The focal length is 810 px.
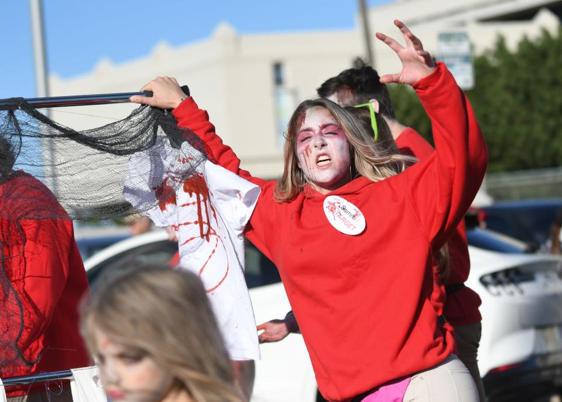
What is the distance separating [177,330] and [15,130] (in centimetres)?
169

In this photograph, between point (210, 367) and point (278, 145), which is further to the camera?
point (278, 145)

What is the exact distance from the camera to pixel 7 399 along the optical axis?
3.12 m

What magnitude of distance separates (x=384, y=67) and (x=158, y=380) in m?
43.0

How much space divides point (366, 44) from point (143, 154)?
1218cm

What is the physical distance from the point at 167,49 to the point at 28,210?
42306mm

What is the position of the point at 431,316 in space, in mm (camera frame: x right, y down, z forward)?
(534, 410, 2854)

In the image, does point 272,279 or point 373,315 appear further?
point 272,279

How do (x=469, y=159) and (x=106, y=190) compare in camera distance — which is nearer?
(x=469, y=159)

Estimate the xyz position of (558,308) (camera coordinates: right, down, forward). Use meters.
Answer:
(2.01, 0.78, 5.85)

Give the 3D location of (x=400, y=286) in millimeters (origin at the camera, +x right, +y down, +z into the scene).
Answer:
(413, 297, 2791)

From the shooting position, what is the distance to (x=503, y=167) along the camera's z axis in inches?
1422

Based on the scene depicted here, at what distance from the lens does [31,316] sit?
121 inches

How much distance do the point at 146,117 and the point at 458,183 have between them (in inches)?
54.6

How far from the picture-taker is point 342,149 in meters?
3.10

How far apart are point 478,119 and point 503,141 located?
1.76 meters

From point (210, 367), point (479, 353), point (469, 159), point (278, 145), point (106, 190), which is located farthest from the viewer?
point (278, 145)

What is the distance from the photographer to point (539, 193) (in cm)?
2950

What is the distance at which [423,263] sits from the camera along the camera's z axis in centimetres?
282

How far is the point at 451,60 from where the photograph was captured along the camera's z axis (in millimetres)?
8516

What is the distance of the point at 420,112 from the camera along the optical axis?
3375 cm

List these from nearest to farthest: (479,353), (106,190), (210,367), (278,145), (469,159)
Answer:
(210,367) → (469,159) → (106,190) → (479,353) → (278,145)

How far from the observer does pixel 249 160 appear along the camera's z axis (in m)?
42.4
